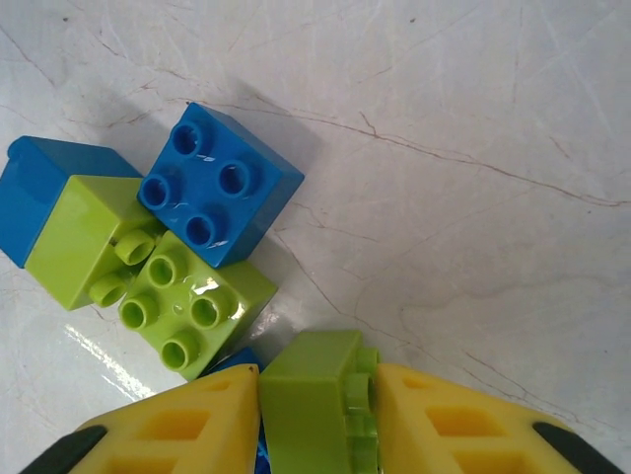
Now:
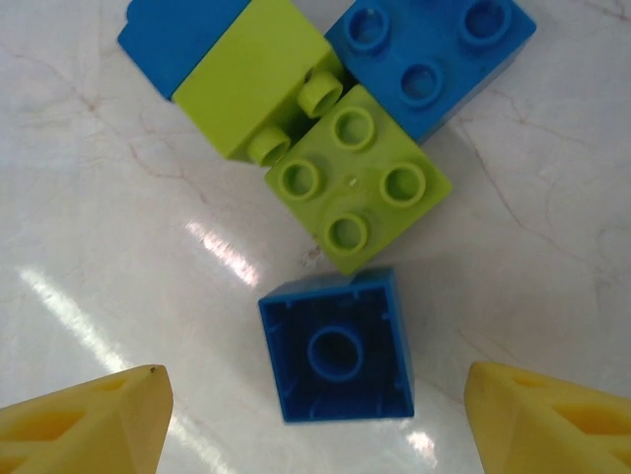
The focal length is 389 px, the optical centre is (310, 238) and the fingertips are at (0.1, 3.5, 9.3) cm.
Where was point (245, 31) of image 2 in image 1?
[62, 212]
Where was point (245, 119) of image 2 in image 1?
[77, 279]
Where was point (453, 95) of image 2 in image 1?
[233, 231]
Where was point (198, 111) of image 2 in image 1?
[44, 275]
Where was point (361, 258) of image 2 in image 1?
[196, 368]
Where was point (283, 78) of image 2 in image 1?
[94, 247]
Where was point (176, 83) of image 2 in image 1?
[25, 255]
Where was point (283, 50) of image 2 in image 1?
[90, 225]
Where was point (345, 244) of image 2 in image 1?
[175, 363]
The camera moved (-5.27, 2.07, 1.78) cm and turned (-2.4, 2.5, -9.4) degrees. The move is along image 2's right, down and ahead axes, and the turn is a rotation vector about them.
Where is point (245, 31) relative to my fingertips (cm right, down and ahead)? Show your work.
Same point in image 1: (62, 212)
Lens distortion: small
With the camera's turn undone = (62, 212) rotated by (2.4, -2.5, 9.4) degrees = (45, 152)
Disparity in x = 45 - 245 = -200 px
Pixels from centre = 45 - 310 = -265 px
Depth = (focal length · move right - pixels from centre · move ahead) / disparity = (389 · (-5.27) - (-265) · 1.78) / (-200) = (-2050.03 - (-471.7)) / (-200) = -1578.33 / (-200) = 7.9 cm
Right of the camera = (x - centre x) · depth / focal length = (245 - 310) · 7.9 / 389 = -1.3 cm
Down from the camera = (y - centre y) · depth / focal length = (31 - 238) · 7.9 / 389 = -4.2 cm
Offset = (right, down, depth) - fingertips = (-1.3, -4.2, 7.9) - (0.1, 3.5, 9.3) = (-1.4, -7.7, -1.4) cm
Between the fingers? no
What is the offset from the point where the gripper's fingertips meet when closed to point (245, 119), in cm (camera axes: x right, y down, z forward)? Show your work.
Same point in image 1: (77, 279)
Lens distortion: small
With the camera's turn undone = (77, 279) rotated by (2.4, -2.5, 9.4) degrees = (51, 223)
Disparity in x = 51 - 245 = -194 px
Pixels from centre = 51 - 310 = -259 px
Depth = (focal length · move right - pixels from centre · move ahead) / disparity = (389 · (-5.27) - (-259) · 1.78) / (-194) = (-2050.03 - (-461.02)) / (-194) = -1589.01 / (-194) = 8.2 cm
Right of the camera = (x - centre x) · depth / focal length = (245 - 310) · 8.2 / 389 = -1.4 cm
Down from the camera = (y - centre y) · depth / focal length = (119 - 238) · 8.2 / 389 = -2.5 cm
Offset = (right, down, depth) - fingertips = (-1.4, -2.5, 8.2) - (0.1, 3.5, 9.3) = (-1.5, -6.0, -1.1) cm
Between the fingers? no
